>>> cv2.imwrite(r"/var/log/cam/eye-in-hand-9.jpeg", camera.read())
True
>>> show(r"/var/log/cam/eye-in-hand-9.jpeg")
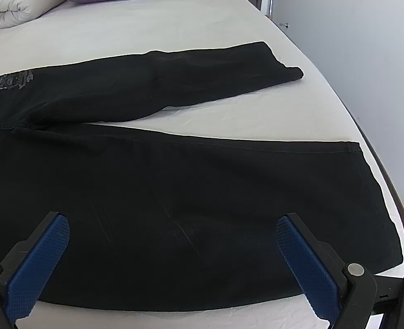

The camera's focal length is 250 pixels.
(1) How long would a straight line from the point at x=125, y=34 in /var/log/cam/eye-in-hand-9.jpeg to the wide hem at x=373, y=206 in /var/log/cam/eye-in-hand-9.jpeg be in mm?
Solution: Just about 718mm.
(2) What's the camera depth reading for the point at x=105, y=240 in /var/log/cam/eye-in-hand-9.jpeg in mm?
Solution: Depth: 234mm.
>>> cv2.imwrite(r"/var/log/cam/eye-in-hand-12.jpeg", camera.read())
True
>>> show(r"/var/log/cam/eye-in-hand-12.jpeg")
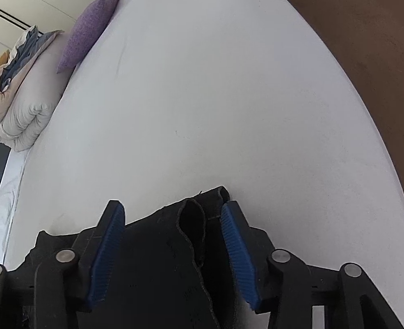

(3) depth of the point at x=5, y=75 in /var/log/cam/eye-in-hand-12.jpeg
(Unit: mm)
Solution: Looks like 990mm.
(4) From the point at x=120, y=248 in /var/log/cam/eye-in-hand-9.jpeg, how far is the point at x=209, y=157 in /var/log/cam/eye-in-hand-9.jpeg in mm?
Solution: About 156mm.
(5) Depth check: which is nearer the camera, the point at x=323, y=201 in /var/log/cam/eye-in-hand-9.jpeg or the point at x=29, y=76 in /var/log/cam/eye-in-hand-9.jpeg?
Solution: The point at x=323, y=201 in /var/log/cam/eye-in-hand-9.jpeg is nearer.
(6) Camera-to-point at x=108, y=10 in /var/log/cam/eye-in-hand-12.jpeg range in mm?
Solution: Estimated at 967mm.
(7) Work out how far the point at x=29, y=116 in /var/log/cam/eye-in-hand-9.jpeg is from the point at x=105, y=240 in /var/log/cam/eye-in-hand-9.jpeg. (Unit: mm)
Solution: Approximately 272mm.
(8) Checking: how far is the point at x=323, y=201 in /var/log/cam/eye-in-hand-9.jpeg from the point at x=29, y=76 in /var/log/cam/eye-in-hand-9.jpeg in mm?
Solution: 621mm
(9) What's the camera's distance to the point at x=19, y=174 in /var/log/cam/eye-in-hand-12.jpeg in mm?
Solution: Its depth is about 1314mm.
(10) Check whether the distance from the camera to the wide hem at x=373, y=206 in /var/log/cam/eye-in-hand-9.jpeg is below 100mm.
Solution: No
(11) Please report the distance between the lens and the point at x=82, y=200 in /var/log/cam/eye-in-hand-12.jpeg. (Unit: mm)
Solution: Looks like 509mm.
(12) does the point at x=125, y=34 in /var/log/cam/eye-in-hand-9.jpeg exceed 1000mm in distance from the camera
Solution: No
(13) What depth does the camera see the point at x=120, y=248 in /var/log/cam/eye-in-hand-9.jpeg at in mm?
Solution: Somewhere near 230mm.
